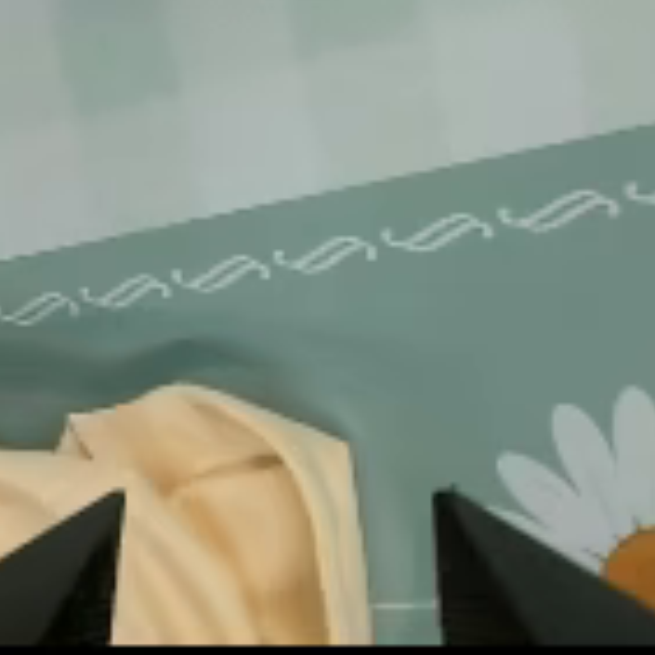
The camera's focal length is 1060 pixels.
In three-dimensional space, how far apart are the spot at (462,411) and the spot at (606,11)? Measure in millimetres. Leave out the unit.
124
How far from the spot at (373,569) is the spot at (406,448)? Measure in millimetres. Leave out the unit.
43
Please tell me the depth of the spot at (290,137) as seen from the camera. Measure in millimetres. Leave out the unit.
333
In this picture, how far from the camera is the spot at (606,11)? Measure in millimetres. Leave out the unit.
303
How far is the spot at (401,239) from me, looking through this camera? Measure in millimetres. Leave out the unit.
329
